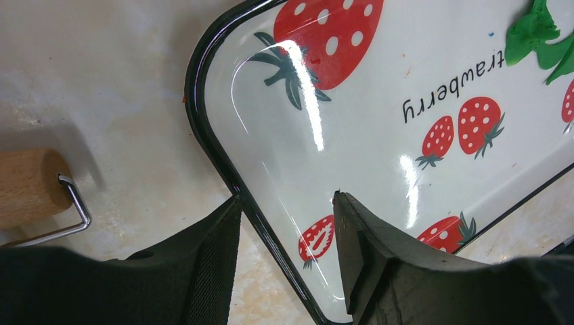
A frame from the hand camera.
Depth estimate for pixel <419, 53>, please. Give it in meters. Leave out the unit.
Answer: 0.180
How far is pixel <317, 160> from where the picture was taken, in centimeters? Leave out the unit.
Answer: 18.2
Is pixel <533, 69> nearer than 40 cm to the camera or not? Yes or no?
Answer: yes
